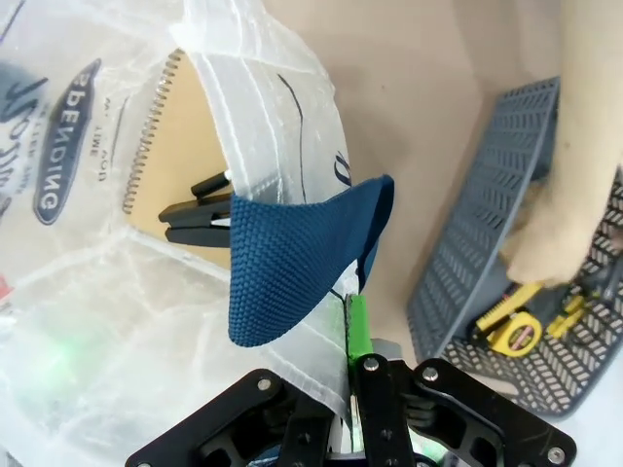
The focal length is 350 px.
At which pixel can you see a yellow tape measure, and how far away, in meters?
[517, 333], 0.363 meters

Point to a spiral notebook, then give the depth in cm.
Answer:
(156, 136), 34.6 cm

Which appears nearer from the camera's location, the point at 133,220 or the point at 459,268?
the point at 459,268

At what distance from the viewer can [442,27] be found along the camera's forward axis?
1.019ft

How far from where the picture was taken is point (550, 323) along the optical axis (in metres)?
0.373

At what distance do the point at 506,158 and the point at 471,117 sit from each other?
0.096 meters

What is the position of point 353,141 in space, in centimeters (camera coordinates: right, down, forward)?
(3.7, -9.8, 34.6)

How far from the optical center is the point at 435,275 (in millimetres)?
335

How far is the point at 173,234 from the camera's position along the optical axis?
35.0cm

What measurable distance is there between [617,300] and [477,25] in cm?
33.8

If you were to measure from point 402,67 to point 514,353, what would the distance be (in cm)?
35.1

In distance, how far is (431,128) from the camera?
340 mm

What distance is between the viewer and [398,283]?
38.3cm

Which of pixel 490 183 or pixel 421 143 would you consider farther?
pixel 421 143

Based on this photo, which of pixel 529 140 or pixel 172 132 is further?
pixel 172 132

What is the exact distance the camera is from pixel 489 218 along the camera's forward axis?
0.857ft

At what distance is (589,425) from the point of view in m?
0.456

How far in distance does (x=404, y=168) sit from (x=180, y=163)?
237 millimetres

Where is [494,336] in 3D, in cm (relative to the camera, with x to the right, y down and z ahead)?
(20.9, 11.5, 37.1)
